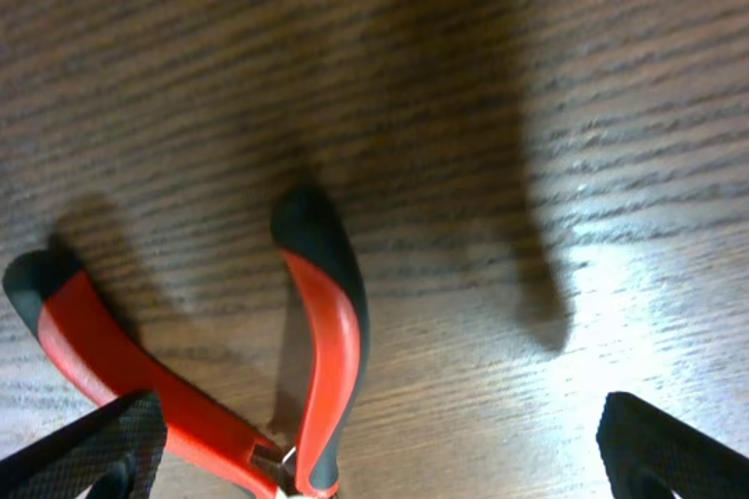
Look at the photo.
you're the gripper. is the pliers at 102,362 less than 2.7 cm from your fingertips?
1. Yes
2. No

2

